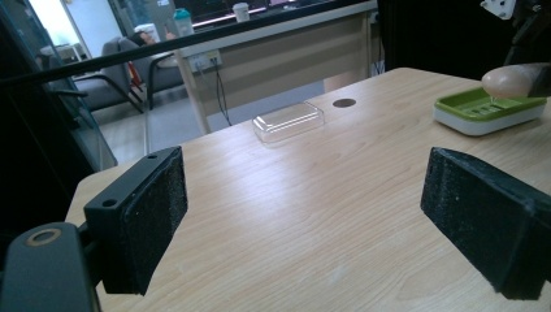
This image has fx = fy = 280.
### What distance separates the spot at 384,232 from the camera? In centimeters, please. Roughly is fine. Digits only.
30

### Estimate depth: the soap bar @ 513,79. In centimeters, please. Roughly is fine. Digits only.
34

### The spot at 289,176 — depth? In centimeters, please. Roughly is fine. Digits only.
41

